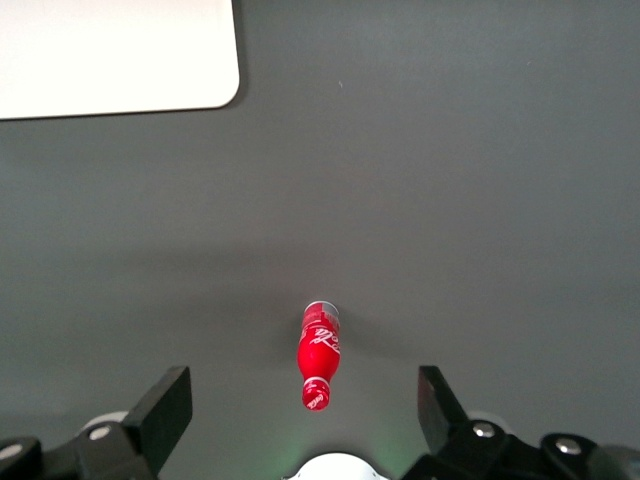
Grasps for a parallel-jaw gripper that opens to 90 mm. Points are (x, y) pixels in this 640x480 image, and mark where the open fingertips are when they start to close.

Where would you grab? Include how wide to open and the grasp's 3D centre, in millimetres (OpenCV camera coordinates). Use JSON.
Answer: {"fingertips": [[298, 378], [334, 381]], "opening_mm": 39, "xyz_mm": [-9, 152, 418]}

